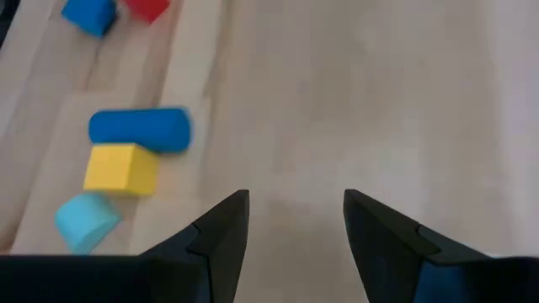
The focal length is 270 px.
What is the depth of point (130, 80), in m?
0.224
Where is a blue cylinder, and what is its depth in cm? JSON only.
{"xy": [140, 130], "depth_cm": 17.5}
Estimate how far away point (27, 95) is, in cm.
23.9
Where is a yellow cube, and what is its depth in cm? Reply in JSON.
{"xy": [120, 168], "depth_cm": 16.7}
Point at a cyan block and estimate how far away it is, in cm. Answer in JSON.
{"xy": [86, 220], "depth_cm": 17.8}
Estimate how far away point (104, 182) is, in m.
0.166
